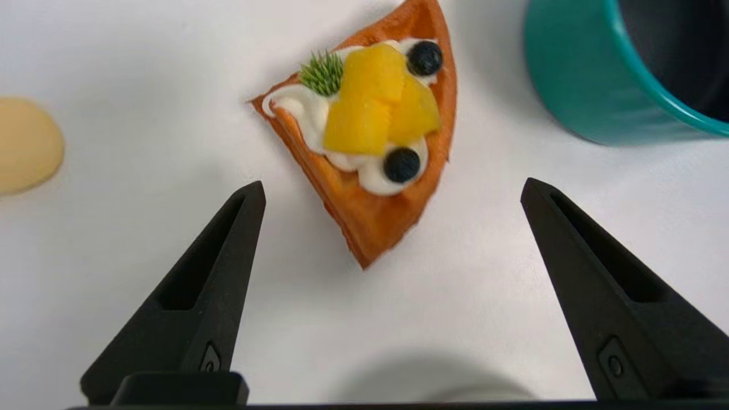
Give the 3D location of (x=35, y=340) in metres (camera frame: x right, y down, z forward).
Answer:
(-0.167, 0.065, 0.182)

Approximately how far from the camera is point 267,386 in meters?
0.19

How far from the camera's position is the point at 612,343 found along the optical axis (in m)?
0.08

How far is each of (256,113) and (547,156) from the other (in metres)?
0.15

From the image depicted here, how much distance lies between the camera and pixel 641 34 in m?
0.19

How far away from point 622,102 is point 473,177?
7.1cm

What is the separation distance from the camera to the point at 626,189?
0.623 feet

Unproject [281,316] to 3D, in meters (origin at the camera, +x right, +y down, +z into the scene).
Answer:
(-0.045, 0.054, 0.186)

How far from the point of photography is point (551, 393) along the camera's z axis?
19.1cm

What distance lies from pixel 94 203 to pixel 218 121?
7.3 centimetres

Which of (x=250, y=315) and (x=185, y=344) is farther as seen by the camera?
(x=250, y=315)

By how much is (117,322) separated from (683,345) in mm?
220

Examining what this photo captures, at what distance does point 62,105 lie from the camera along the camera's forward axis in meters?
0.18

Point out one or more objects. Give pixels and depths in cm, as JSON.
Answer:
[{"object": "triangle bread", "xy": [375, 142], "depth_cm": 13.5}]

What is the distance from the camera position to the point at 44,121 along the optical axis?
17.3 centimetres

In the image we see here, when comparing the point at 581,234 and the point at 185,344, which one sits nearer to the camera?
the point at 185,344

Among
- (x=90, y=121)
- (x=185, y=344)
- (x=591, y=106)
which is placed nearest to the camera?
(x=185, y=344)

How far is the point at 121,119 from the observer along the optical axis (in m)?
0.18
